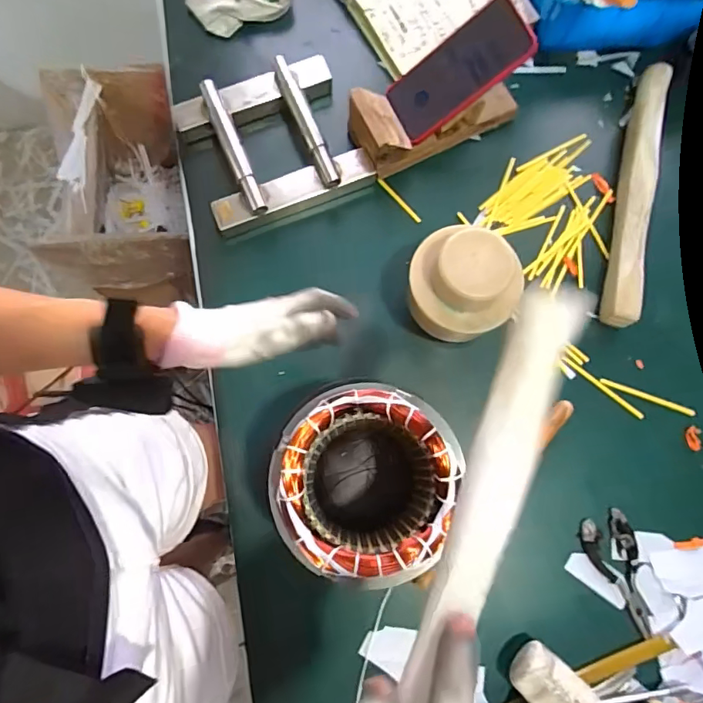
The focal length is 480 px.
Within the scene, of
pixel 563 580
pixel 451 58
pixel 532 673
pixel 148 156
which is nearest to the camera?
pixel 532 673

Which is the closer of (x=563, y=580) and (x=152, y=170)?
(x=563, y=580)

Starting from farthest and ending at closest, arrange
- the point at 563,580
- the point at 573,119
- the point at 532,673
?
the point at 573,119 > the point at 563,580 > the point at 532,673

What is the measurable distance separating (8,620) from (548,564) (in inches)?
18.55

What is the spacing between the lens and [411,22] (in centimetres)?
62.6

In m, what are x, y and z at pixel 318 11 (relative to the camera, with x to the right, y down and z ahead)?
(-0.043, -0.450, 0.642)

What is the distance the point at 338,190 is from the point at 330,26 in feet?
0.795

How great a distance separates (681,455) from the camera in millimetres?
535

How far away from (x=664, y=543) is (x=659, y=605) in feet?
0.203

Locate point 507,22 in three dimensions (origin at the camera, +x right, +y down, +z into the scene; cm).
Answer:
(17.2, -36.3, 53.5)

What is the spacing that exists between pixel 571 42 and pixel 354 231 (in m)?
0.376

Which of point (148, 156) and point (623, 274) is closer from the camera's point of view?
point (623, 274)

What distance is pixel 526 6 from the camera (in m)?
0.634

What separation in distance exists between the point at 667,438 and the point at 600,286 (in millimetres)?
186

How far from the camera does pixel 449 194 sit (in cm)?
59.7

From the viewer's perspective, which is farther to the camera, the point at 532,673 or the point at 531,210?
the point at 531,210

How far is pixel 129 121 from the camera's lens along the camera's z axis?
3.499 ft

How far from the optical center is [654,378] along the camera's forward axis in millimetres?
554

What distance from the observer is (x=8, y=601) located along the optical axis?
0.973 ft

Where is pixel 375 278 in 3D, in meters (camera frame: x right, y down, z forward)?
(0.028, -0.087, 0.578)

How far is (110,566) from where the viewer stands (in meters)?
0.366

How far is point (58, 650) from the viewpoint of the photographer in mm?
304

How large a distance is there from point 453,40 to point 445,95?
2.30 inches
